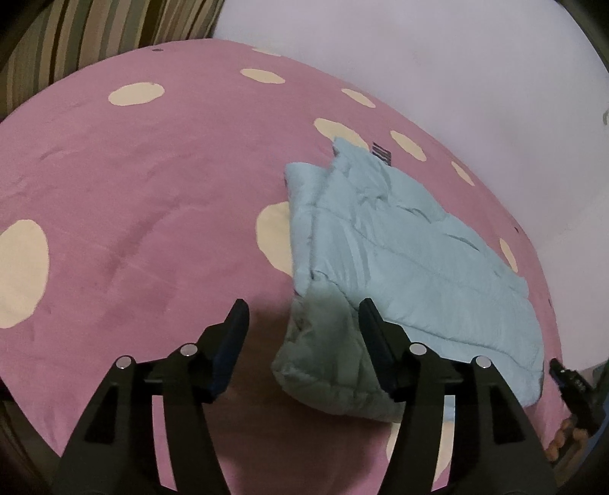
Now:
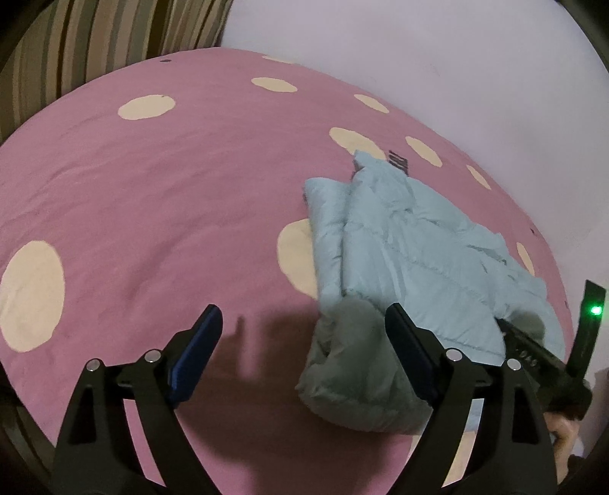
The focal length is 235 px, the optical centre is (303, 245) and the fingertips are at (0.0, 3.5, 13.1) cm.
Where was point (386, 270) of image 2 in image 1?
[349, 254]
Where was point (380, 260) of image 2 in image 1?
[344, 244]
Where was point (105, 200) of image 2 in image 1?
[89, 180]
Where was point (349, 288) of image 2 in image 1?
[315, 269]
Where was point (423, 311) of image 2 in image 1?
[389, 297]
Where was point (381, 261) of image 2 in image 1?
[345, 244]
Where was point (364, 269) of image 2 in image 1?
[328, 251]
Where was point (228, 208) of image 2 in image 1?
[208, 189]
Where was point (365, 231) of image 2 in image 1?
[331, 214]
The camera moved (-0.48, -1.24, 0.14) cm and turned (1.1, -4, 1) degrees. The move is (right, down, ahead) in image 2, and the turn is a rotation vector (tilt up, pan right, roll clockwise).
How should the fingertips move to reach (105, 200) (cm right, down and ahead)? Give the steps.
In image 1: (89, 180)
Lens distortion: too large to triangulate
Depth by eye ≈ 15.8 cm
Right of the camera ≈ -18.5 cm
Down from the camera ≈ -4.2 cm
From the fingertips = (right, down, depth) − fingertips = (-18.5, -4.2, 15.8) − (0.0, 3.5, 13.1) = (-18.5, -7.7, 2.7) cm
Between the fingers? no
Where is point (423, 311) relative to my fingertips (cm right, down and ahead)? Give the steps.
In image 1: (389, 297)
Lens distortion: too large to triangulate
Depth by eye ≈ 15.6 cm
Right of the camera ≈ 9.0 cm
Down from the camera ≈ 5.0 cm
From the fingertips = (right, down, depth) − fingertips = (9.0, 5.0, 15.6) − (0.0, 3.5, 13.1) = (9.0, 1.5, 2.5) cm
Between the fingers? no
